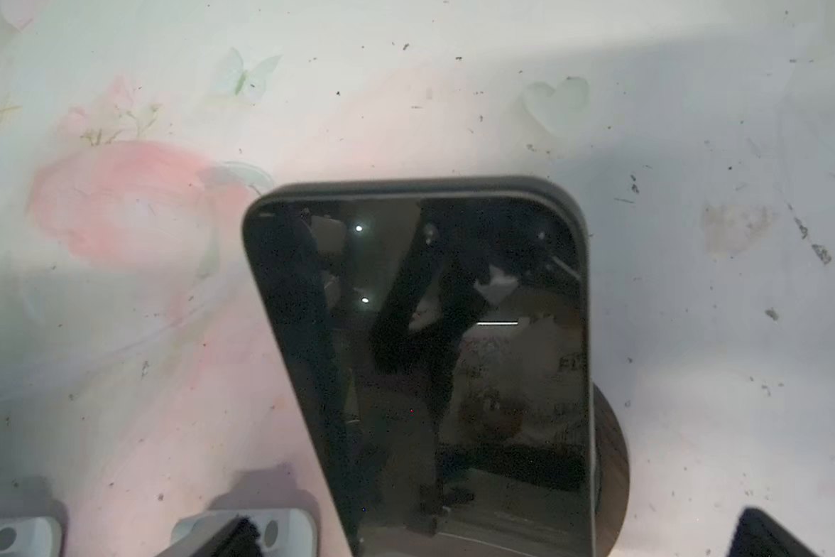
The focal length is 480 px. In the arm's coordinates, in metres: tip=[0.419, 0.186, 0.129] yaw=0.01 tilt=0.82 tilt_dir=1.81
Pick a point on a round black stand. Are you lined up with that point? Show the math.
Round black stand: pixel (610, 466)
Spot straight below the gripper: (505, 519)
Offset right in the picture ~ 0.025 m
Offset up in the picture ~ 0.008 m
Picture right, in the arm's axes = (cos(yaw), sin(yaw)) = (cos(0.01), sin(0.01)) = (1.000, 0.010)
Picture up, in the arm's axes = (-sin(yaw), cos(yaw)) = (-0.010, 1.000)
Move = offset right * picture right + offset up * picture up = 0.025 * (1.000, 0.010) + 0.008 * (-0.010, 1.000) = (0.025, 0.008) m
Goal = tip + move = (0.419, 0.186) + (0.025, 0.008) = (0.444, 0.194) m
Length of the move = sqrt(0.025**2 + 0.008**2) = 0.026 m
Lined up (within 0.02 m)? 0.026 >= 0.02, so no
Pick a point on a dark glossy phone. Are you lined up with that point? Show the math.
Dark glossy phone: pixel (443, 381)
Spot straight below the gripper: (505, 519)
Offset right in the picture ~ -0.009 m
Offset up in the picture ~ 0.028 m
Picture right, in the arm's axes = (cos(yaw), sin(yaw)) = (cos(0.01), sin(0.01)) = (1.000, 0.010)
Picture up, in the arm's axes = (-sin(yaw), cos(yaw)) = (-0.010, 1.000)
Move = offset right * picture right + offset up * picture up = -0.009 * (1.000, 0.010) + 0.028 * (-0.010, 1.000) = (-0.009, 0.028) m
Goal = tip + move = (0.419, 0.186) + (-0.009, 0.028) = (0.410, 0.214) m
Length of the move = sqrt((-0.009)**2 + 0.028**2) = 0.029 m
Lined up (within 0.02 m)? 0.029 >= 0.02, so no
